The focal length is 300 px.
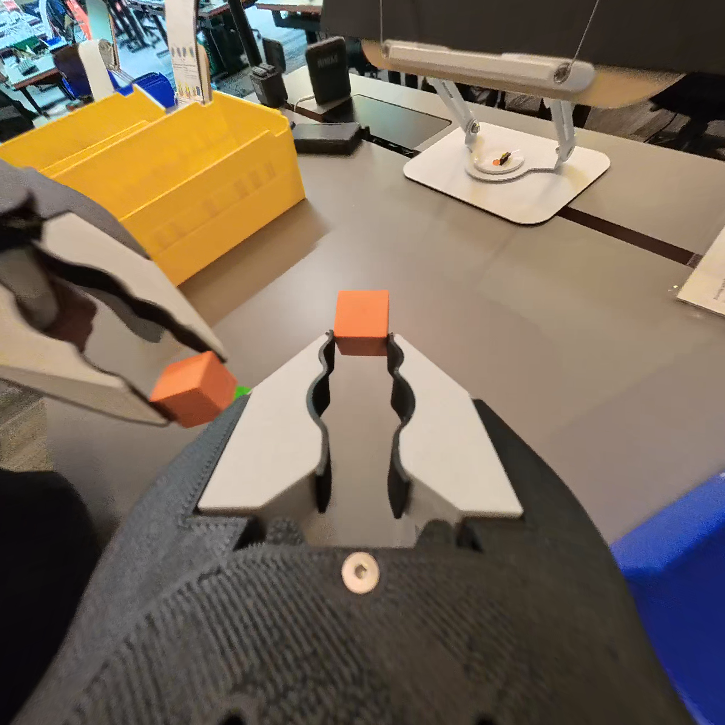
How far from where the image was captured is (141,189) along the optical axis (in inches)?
18.73

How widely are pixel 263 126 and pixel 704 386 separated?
0.566 metres

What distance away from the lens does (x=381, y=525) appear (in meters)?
0.226

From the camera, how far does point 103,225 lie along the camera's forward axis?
0.509 feet

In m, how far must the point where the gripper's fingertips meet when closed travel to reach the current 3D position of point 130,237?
0.132

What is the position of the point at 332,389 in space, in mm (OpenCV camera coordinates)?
(-29, 26, 290)

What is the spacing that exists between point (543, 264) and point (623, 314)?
8.7cm

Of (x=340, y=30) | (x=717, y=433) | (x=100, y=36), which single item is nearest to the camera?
(x=717, y=433)

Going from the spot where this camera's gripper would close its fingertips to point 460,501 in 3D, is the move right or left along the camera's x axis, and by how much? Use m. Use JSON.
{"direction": "right", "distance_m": 0.021}

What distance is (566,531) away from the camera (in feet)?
0.196

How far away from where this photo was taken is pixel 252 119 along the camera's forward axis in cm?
43.7

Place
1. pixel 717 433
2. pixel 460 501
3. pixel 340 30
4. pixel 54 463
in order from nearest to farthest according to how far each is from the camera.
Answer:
pixel 460 501, pixel 717 433, pixel 54 463, pixel 340 30

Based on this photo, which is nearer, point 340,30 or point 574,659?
point 574,659

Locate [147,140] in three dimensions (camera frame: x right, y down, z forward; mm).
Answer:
(-317, -327, 449)

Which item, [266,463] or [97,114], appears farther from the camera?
[97,114]

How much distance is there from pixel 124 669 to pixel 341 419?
234 millimetres

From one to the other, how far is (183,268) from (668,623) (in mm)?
543

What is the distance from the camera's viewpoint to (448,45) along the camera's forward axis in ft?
0.931

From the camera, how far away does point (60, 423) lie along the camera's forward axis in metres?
0.326

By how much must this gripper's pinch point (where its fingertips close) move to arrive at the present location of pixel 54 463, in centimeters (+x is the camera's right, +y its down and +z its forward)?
(-30.7, 11.5, 15.0)

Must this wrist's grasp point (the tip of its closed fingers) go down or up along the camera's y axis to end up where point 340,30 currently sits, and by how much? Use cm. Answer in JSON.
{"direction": "up", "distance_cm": 38.0}

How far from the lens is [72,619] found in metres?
0.217

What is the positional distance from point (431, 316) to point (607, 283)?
0.560 ft

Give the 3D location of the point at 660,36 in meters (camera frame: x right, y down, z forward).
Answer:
(0.193, -0.211, 0.197)

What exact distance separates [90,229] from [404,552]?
20.0 cm

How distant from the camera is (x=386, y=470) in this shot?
24.5cm

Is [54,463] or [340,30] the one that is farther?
[340,30]
